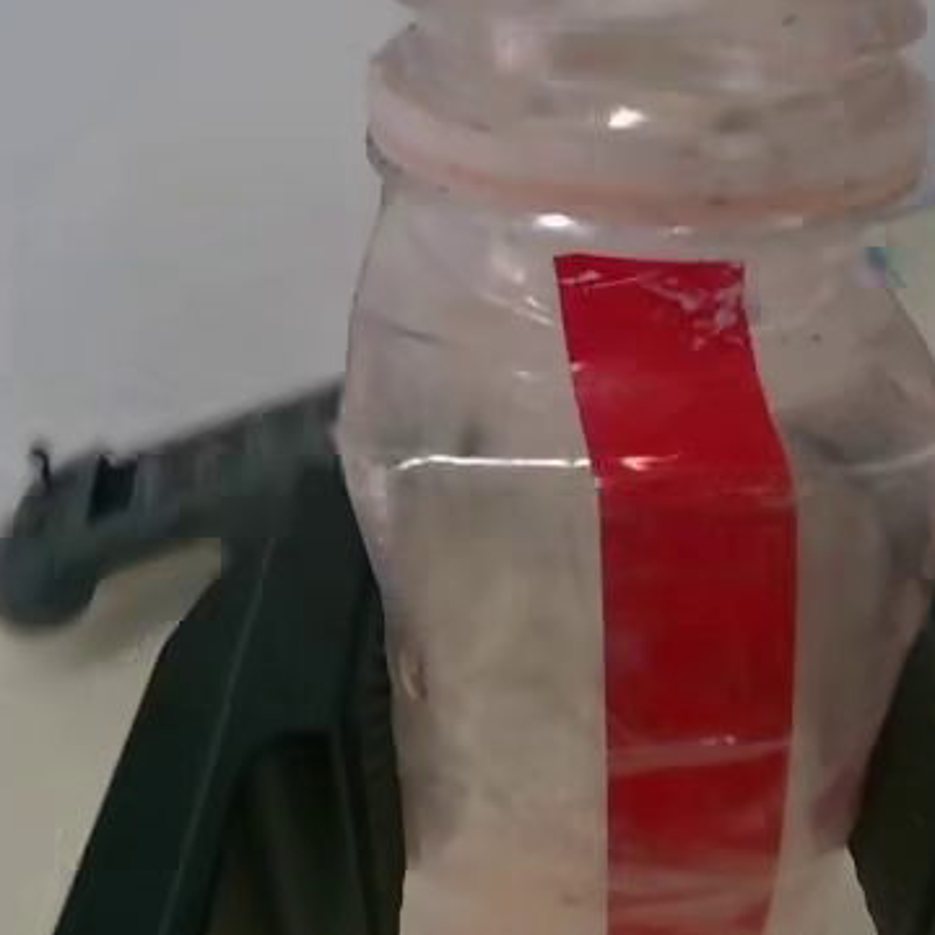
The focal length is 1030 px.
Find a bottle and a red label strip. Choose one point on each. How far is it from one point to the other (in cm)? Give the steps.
Bottle: at (658, 461), depth ≈ 5.8 cm
Red label strip: at (699, 538), depth ≈ 5.9 cm
Offset across the image ≈ 0.5 cm
Depth offset = 5.9 - 5.8 = 0.1 cm
Total distance = sqrt(offset across the image^2 + depth offset^2) = sqrt(0.5^2 + 0.1^2) = 0.5 cm
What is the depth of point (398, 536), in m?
0.065
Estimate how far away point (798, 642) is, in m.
0.062
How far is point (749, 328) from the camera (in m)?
0.064
